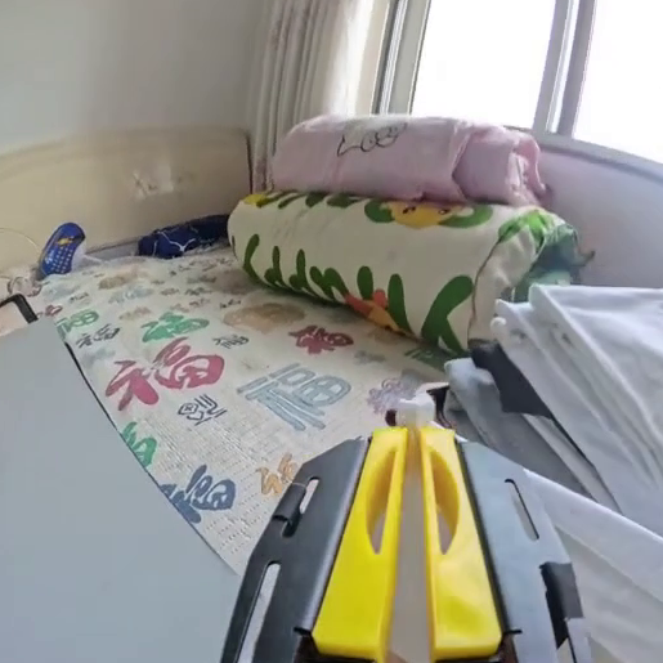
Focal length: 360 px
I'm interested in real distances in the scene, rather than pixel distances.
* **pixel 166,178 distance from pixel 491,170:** 2.55 m
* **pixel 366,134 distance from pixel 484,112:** 1.11 m
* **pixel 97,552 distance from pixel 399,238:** 1.07 m
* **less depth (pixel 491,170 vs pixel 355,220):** pixel 491,170
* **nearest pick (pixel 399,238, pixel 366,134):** pixel 399,238
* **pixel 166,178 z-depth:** 2.70 m
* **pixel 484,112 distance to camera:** 1.92 m
